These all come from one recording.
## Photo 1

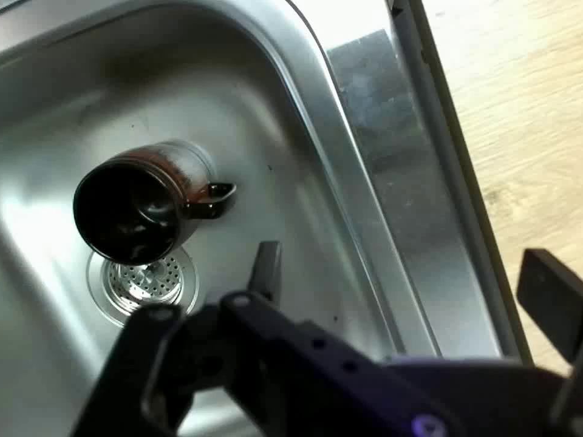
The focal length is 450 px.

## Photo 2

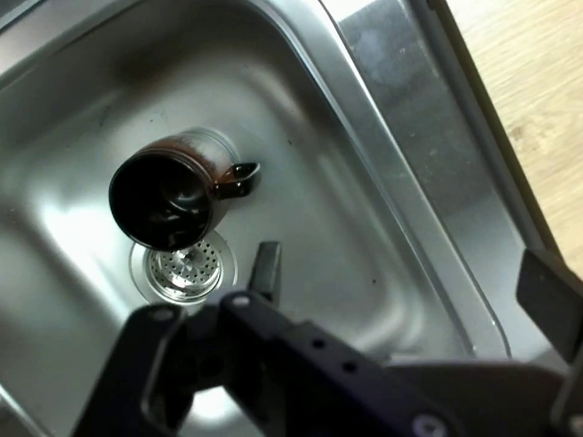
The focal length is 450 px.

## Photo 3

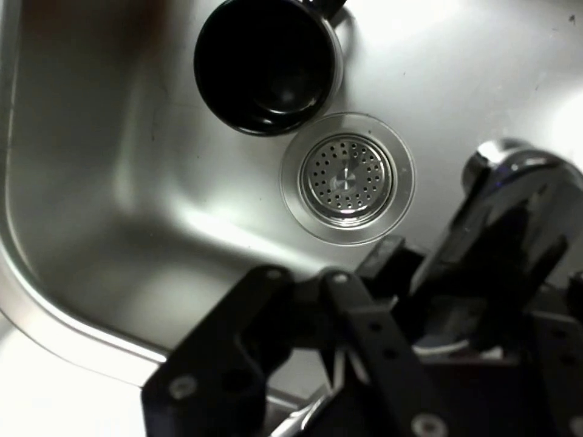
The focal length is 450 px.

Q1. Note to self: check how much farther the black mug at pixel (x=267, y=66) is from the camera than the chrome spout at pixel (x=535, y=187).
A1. 25.5 cm

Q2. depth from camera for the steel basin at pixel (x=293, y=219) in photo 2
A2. 48.2 cm

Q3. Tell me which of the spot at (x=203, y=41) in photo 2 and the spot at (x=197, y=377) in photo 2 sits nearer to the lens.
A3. the spot at (x=197, y=377) in photo 2

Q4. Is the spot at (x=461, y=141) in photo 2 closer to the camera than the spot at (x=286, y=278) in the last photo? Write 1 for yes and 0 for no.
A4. 0

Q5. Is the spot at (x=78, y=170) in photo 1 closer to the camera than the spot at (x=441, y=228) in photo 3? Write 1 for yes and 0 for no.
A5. 0

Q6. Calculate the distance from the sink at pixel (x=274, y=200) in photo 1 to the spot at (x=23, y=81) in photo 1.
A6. 23.8 cm

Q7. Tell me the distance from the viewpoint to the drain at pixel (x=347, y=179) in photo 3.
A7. 39.2 cm

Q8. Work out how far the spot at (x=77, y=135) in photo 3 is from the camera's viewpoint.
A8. 35.1 cm

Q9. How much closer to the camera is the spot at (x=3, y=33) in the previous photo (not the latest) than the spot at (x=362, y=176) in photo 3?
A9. 7.5 cm

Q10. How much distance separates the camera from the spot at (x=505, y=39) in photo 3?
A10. 34.9 cm

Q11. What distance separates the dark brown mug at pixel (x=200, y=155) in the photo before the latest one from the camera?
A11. 39.2 cm

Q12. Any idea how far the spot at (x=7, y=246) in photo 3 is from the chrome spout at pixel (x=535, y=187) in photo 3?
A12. 30.6 cm

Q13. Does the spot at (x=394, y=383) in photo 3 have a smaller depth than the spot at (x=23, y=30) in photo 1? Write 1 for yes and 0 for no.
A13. 1

